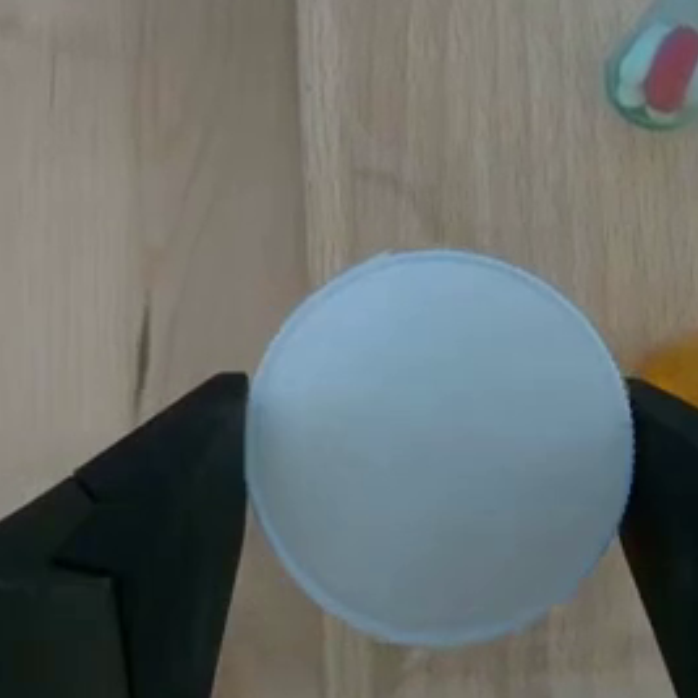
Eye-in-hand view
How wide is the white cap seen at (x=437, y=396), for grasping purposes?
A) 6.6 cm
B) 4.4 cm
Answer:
B) 4.4 cm
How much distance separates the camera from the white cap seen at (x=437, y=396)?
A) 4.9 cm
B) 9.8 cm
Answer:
B) 9.8 cm
